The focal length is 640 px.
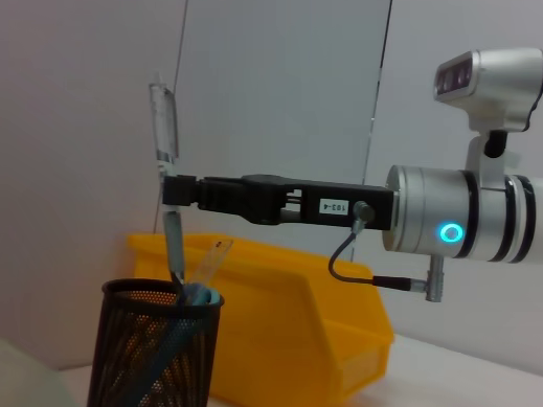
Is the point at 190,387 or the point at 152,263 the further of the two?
the point at 152,263

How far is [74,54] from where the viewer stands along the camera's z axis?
0.526m

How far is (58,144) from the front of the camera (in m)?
0.526

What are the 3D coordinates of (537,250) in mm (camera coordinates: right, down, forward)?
(172, 30, 418)

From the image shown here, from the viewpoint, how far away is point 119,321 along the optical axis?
1.320 feet

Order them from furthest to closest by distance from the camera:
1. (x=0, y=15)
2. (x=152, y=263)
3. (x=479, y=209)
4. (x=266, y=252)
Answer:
(x=266, y=252) → (x=152, y=263) → (x=0, y=15) → (x=479, y=209)

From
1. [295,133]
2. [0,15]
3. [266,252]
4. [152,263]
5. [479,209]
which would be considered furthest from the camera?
[295,133]

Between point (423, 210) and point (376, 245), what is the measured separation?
0.545m

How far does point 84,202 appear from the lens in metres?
0.556

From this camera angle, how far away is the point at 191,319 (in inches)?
15.92

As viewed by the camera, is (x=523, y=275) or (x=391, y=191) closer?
(x=391, y=191)

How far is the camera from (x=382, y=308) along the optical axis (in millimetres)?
609

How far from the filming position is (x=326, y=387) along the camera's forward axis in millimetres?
495

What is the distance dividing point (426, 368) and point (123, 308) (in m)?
0.469

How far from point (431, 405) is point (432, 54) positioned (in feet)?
1.659

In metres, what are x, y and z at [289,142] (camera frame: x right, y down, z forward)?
(0.022, -0.077, 0.802)

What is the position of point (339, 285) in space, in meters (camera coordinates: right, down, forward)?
(0.066, 0.080, 0.624)

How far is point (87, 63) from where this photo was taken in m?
0.537

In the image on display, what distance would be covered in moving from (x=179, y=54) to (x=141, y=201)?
149 mm

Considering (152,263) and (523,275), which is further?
(523,275)

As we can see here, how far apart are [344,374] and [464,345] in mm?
425

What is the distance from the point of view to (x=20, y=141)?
1.634 feet

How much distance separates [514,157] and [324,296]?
1.230 ft
